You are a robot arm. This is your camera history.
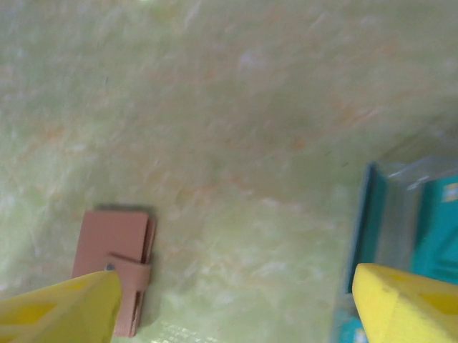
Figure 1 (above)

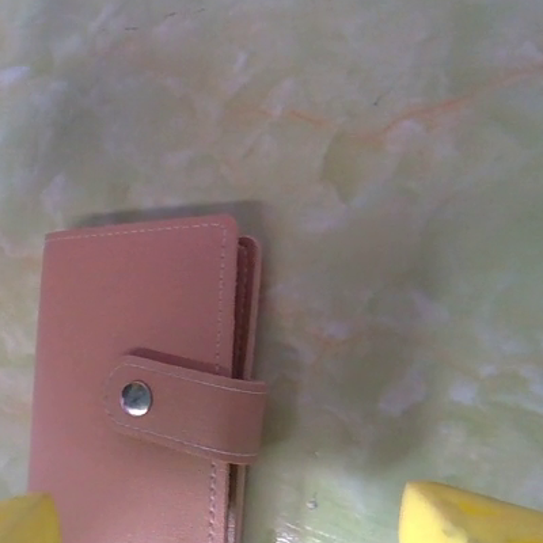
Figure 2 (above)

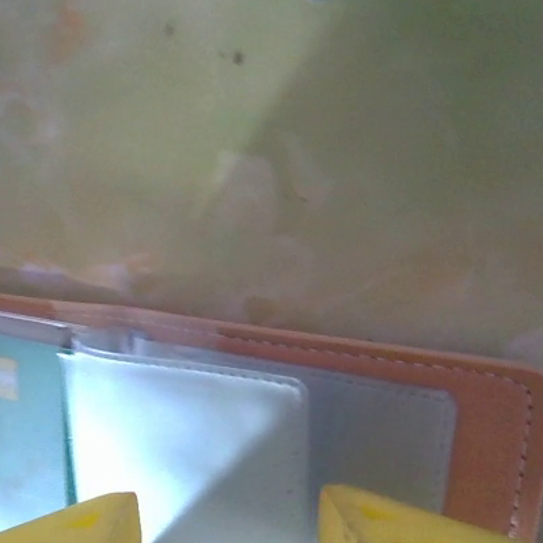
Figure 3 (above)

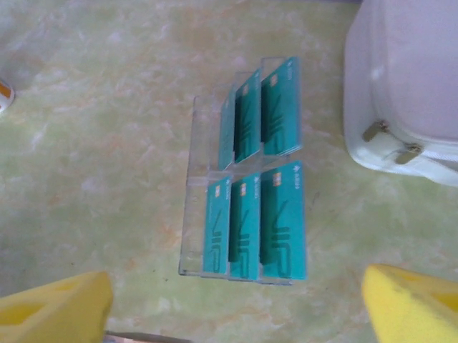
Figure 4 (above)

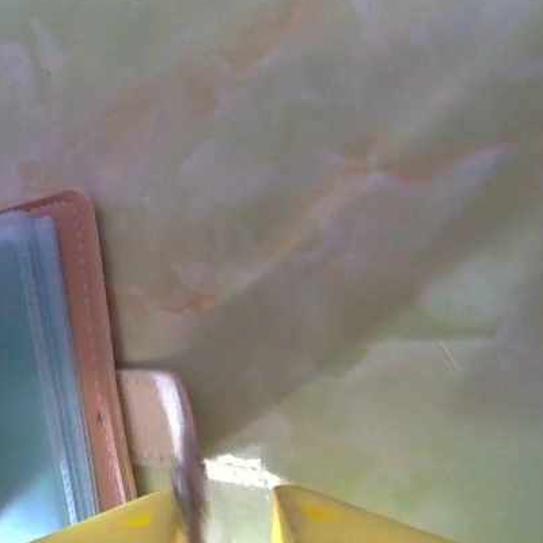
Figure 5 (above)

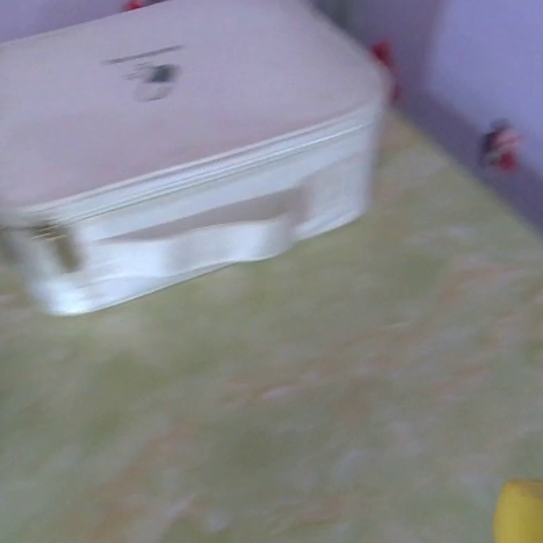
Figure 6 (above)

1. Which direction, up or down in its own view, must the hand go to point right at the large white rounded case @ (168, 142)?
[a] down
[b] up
b
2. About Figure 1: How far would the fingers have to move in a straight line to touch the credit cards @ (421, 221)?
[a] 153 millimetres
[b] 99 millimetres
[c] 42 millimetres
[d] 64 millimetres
a
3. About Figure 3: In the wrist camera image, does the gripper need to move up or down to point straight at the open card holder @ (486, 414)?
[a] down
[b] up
b
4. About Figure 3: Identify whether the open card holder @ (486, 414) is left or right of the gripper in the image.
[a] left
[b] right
b
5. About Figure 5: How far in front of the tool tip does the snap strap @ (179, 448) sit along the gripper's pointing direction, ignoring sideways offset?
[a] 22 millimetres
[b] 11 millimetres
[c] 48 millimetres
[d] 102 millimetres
a
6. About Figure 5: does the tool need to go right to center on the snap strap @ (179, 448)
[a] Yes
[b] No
b
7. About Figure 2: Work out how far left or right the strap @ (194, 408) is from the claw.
left: 8 millimetres
